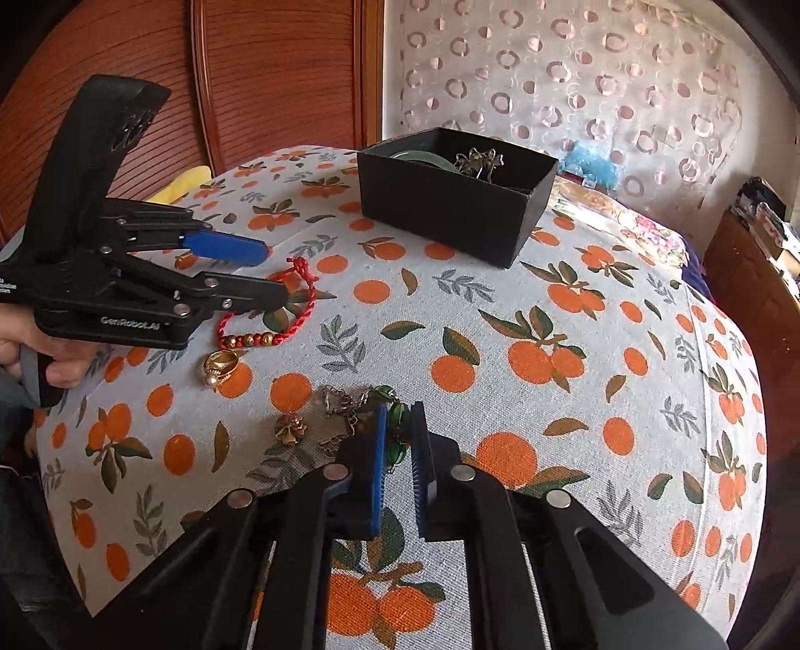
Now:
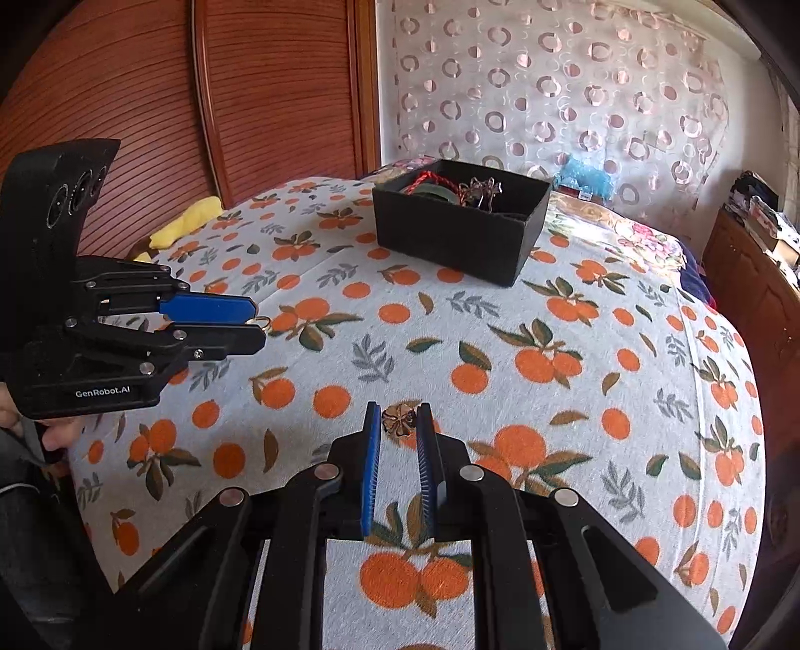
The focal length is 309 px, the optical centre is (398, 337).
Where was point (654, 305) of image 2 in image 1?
[664, 302]
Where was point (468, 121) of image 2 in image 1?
[474, 101]
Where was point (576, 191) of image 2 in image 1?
[580, 178]
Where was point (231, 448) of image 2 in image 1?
[182, 440]
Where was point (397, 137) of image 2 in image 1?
[399, 113]
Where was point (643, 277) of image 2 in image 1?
[652, 270]
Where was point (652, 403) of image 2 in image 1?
[658, 414]
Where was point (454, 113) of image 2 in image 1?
[459, 92]
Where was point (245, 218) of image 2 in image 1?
[227, 186]
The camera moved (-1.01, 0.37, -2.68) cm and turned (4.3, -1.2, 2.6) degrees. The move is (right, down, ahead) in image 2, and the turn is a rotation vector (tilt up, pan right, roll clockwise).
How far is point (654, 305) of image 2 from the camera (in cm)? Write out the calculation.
Same point in image 1: (664, 302)
Lens distortion: too large to triangulate
Depth ≈ 20.9 cm
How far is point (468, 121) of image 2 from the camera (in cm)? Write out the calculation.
Same point in image 1: (474, 101)
Lens distortion: too large to triangulate
Depth ≈ 166.2 cm
